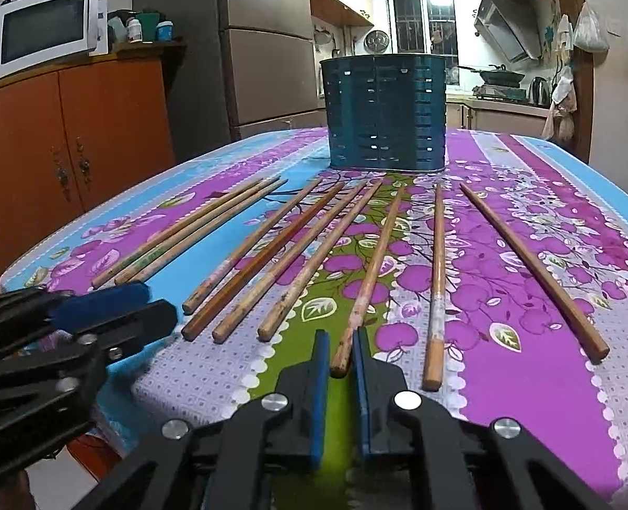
How far away does the spot at pixel (453,87) sit from the point where this was shot?
[1] 224.9 inches [2] 117.5 inches [3] 430.5 inches [4] 61.4 inches
2
depth from camera for the spot at pixel (265,385)
[1] 4.7 inches [2] 2.9 inches [3] 1.8 inches
1
Where along the depth axis is the spot at pixel (247,60), counting from the camera?
[1] 36.6 inches [2] 61.8 inches [3] 21.6 inches
1
How much is the distance from the spot at pixel (522,100) to the spot at pixel (276,112)?
[1] 31.1 inches [2] 67.8 inches
2
In this picture, how far from the camera is the spot at pixel (110,252)?
[1] 16.3 inches [2] 10.3 inches [3] 6.5 inches
2
